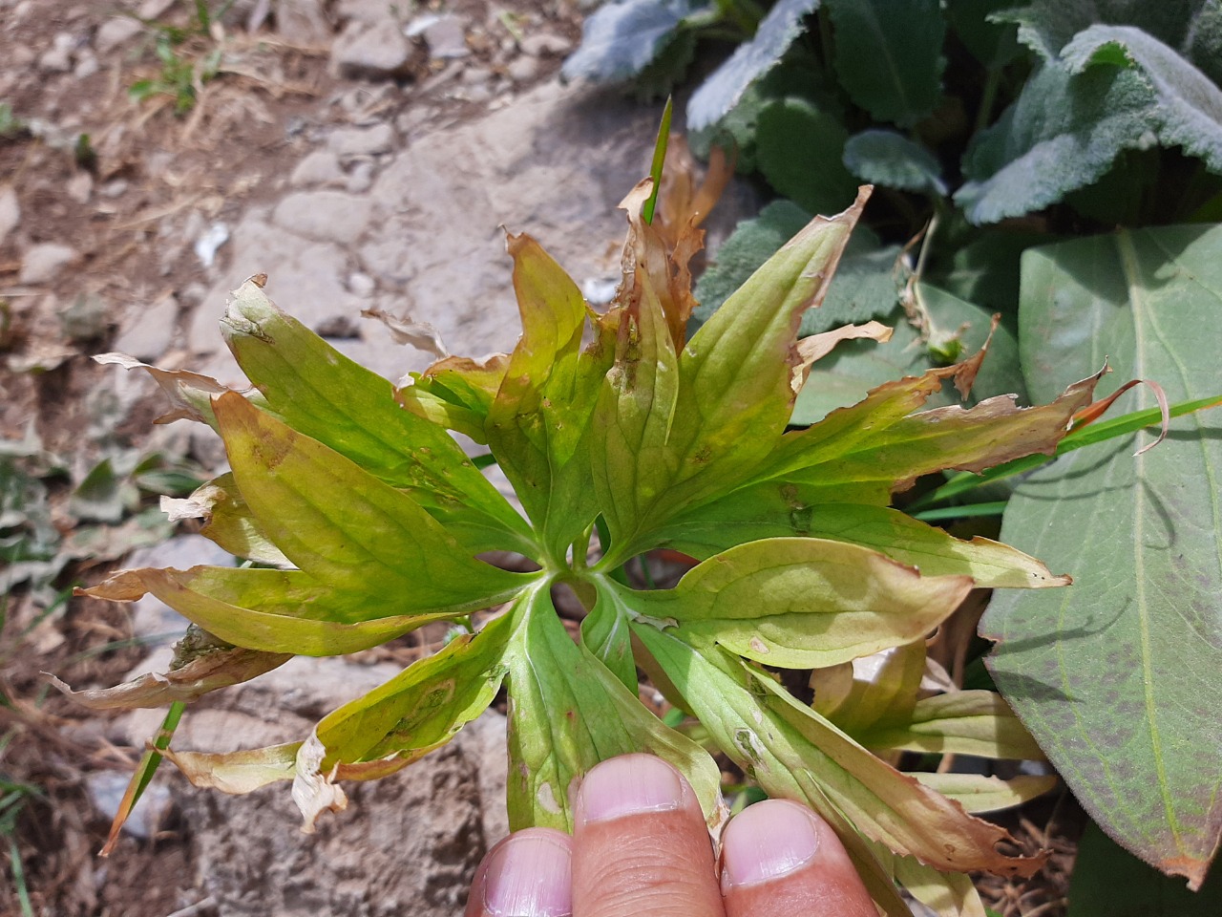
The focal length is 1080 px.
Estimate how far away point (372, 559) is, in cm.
14.1
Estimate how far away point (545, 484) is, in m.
0.162
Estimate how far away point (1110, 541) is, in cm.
16.7
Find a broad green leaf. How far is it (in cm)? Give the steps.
Location: (820, 759)
Opposite edges: (633, 631), (1025, 873)
Span in pixels = √((1025 - 633)² + (873 - 631)²) = 461 px
True span ≈ 5.9 cm
Distance from the camera = focal length × true span / span in pixels = 1080 × 5.9 / 461 = 13.8 cm
